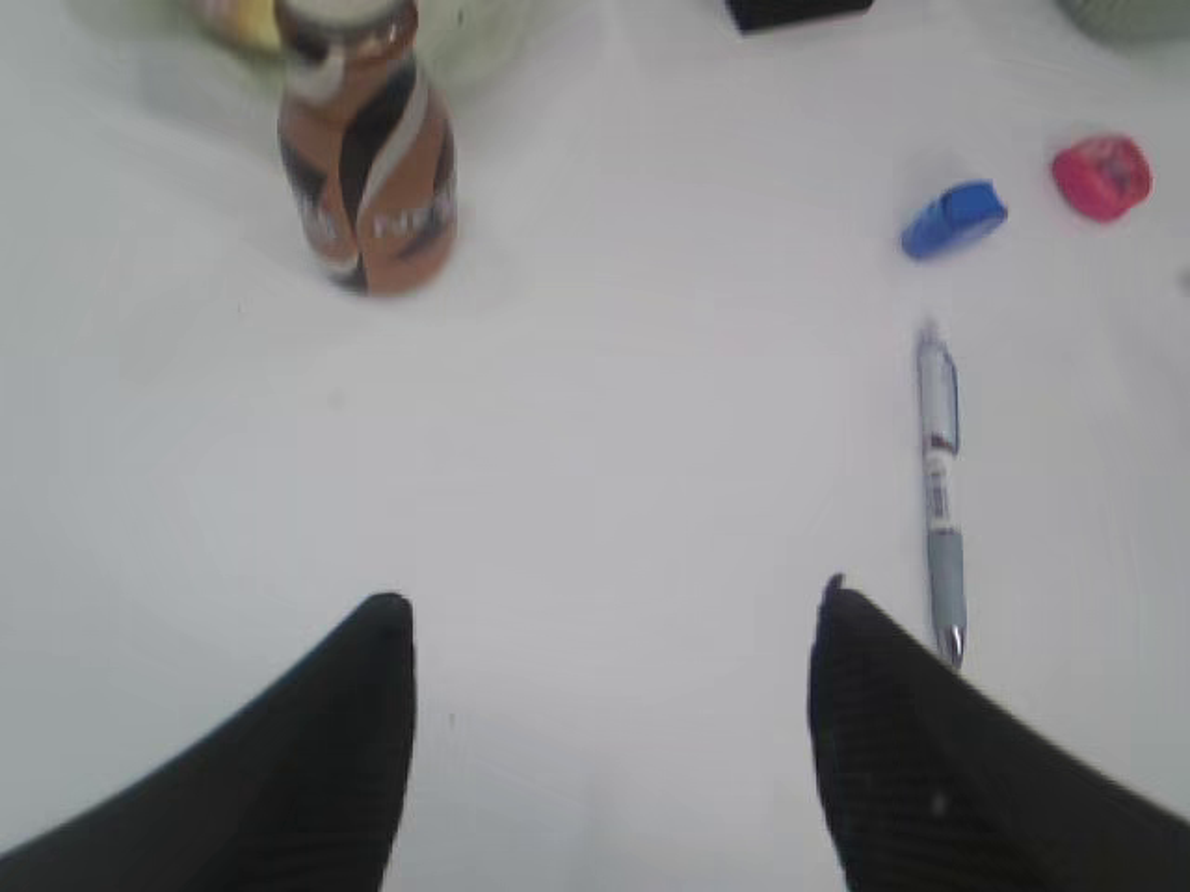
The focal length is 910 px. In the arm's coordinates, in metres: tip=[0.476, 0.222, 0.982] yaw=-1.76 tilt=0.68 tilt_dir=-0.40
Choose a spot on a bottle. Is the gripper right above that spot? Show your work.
Bottle: at (365, 125)
Where the gripper would land: (500, 680)
Offset right in the picture ≈ -0.053 m
Offset up in the picture ≈ 0.158 m
Picture right, in the arm's axes = (cos(yaw), sin(yaw)) = (cos(-1.76), sin(-1.76)) = (-0.188, -0.982)
Picture up, in the arm's axes = (-sin(yaw), cos(yaw)) = (0.982, -0.188)
Move = offset right · picture right + offset up · picture up = -0.053 · (-0.188, -0.982) + 0.158 · (0.982, -0.188) = (0.165, 0.022) m
Target = tip + move = (0.476, 0.222) + (0.165, 0.022) = (0.641, 0.244) m
Distance to move = √(0.165² + 0.022²) = 0.166 m
Lined up (within 0.02 m)? 0.166 ≥ 0.02, so no
